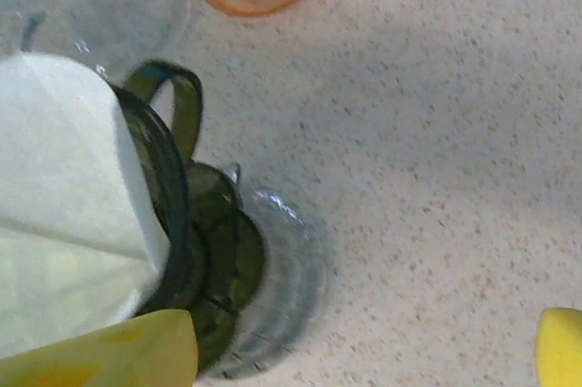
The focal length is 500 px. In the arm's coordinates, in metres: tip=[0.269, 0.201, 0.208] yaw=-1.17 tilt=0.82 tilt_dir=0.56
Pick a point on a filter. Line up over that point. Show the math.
Filter: pixel (37, 209)
Spot straight below the gripper: (425, 329)
Gap right in the picture ~ -0.121 m
Gap up in the picture ~ 0.040 m
Picture right, in the arm's axes = (cos(yaw), sin(yaw)) = (cos(-1.17), sin(-1.17)) = (0.390, -0.921)
Picture up, in the arm's axes = (-sin(yaw), cos(yaw)) = (0.921, 0.390)
Move = gap right * picture right + gap up * picture up = -0.121 * (0.390, -0.921) + 0.040 * (0.921, 0.390) = (-0.010, 0.127) m
Goal = tip + move = (0.269, 0.201) + (-0.010, 0.127) = (0.259, 0.328) m
Length of the move = sqrt((-0.010)**2 + 0.127**2) = 0.127 m
Lined up to begin with (within 0.02 m)? 0.127 >= 0.02, so no
